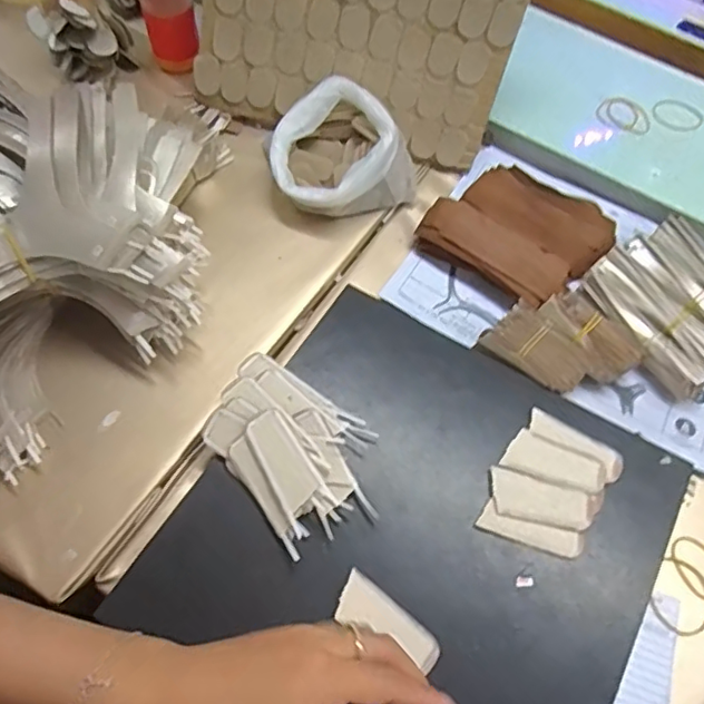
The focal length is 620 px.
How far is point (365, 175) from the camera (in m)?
0.538
